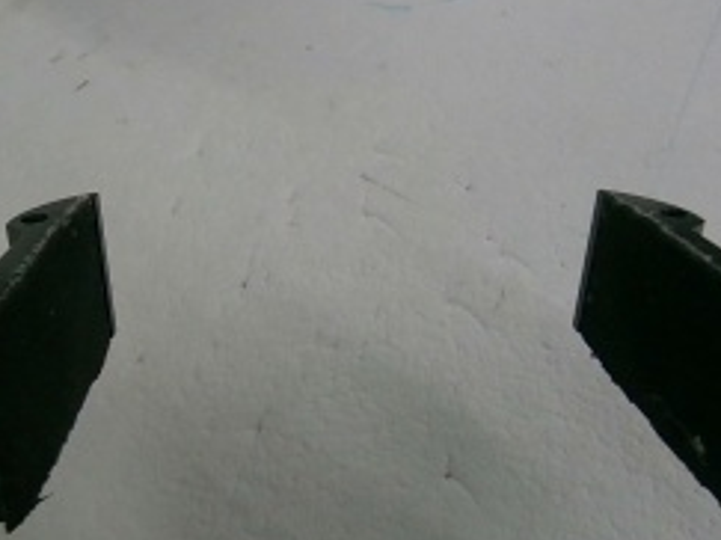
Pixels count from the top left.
Not the pixel distance, the real one: how far is the surface at <16, 84> from the surface at <360, 140>? Use a full sentence.
The Euclidean distance from the surface at <16, 84> to the surface at <360, 140> measures 0.097 metres.
Find which of the surface at <158, 268> and the surface at <283, 132> lies farther from the camera. Use a full sentence.
Between the surface at <158, 268> and the surface at <283, 132>, the one lying at greater depth is the surface at <283, 132>.
Say whether the surface at <16, 84> sits closer to the lens than the surface at <547, 393> does.
no
How far off is the surface at <360, 140> from whoever took this picture? Use a full sentence.
The camera's distance to the surface at <360, 140> comes out to 0.170 metres.
Camera distance of the surface at <473, 283>? Use a full sentence.
Measured from the camera, the surface at <473, 283> is 0.149 metres away.
I'm wondering how far the surface at <158, 268> is from the surface at <16, 212>. Use a full sentence.
The distance separating the surface at <16, 212> and the surface at <158, 268> is roughly 0.040 metres.
please estimate depth for the surface at <16, 212>
Use a full sentence.
The camera's distance to the surface at <16, 212> comes out to 0.147 metres.
How far is the surface at <547, 393> to the surface at <473, 283>? Use a full sentence.
The distance of the surface at <547, 393> from the surface at <473, 283> is about 0.029 metres.
